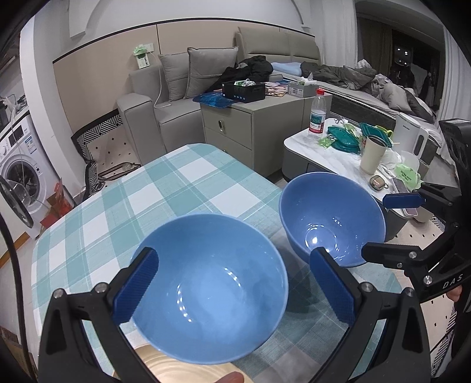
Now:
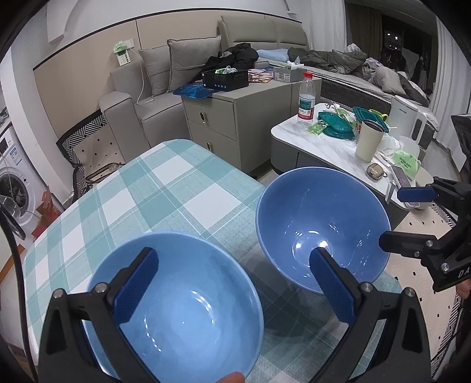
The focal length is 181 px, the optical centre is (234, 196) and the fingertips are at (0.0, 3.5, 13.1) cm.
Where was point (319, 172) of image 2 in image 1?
[328, 177]
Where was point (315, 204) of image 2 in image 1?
[324, 203]
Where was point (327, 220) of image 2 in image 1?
[334, 218]
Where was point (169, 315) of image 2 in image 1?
[197, 291]
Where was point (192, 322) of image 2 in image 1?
[219, 297]
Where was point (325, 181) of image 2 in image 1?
[332, 185]
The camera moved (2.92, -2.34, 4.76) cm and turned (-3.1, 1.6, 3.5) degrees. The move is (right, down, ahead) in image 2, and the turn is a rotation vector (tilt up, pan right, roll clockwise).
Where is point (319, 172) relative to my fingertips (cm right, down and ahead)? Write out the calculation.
Same point in image 1: (328, 177)
Lens distortion: too large to triangulate
Estimated depth ≈ 21.6 cm
Right of the camera ≈ 11.1 cm
Down from the camera ≈ -3.0 cm
From the fingertips = (right, down, depth) − fingertips = (11.1, -3.0, 21.6) − (0.0, 3.5, 13.1) = (11.1, -6.5, 8.5) cm
Would the fingertips close on that exact spot? no
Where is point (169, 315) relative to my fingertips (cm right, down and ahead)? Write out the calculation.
Same point in image 1: (197, 291)
Lens distortion: too large to triangulate
Estimated depth ≈ 16.6 cm
Right of the camera ≈ -7.4 cm
Down from the camera ≈ 13.7 cm
From the fingertips = (right, down, depth) − fingertips = (-7.4, 13.7, 16.6) − (0.0, 3.5, 13.1) = (-7.4, 10.2, 3.5) cm
Would the fingertips close on that exact spot? no
